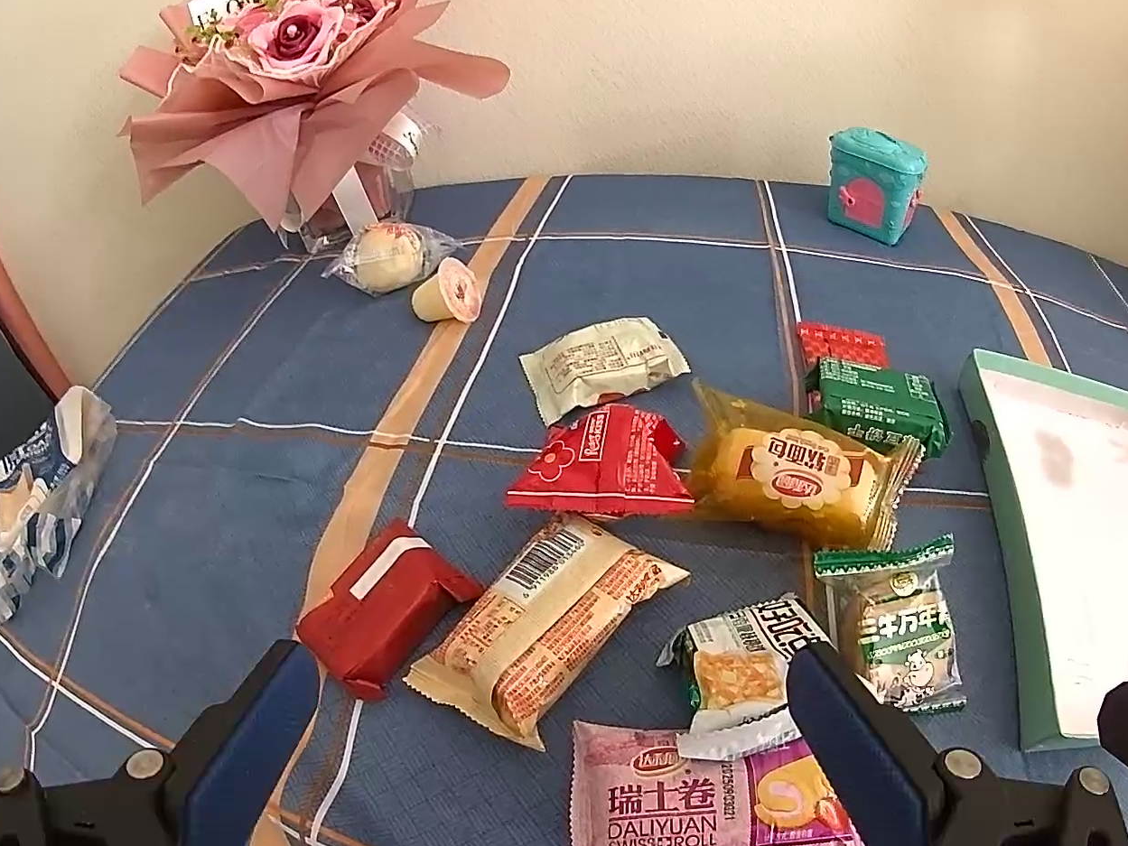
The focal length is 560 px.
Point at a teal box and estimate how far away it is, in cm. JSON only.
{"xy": [875, 190], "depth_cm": 35.6}
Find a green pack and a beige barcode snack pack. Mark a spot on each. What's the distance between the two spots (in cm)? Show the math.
Green pack: pixel (880, 406), depth ≈ 23.1 cm
Beige barcode snack pack: pixel (534, 630), depth ≈ 19.5 cm
Offset across the image ≈ 18.7 cm
Depth offset = 23.1 - 19.5 = 3.6 cm
Straight-line distance = sqrt(offset across the image^2 + depth offset^2) = sqrt(18.7^2 + 3.6^2) = 19.0 cm
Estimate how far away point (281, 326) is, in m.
0.408
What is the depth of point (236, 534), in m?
0.281
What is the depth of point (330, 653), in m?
0.209
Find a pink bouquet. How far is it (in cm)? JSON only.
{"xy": [288, 71], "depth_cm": 28.2}
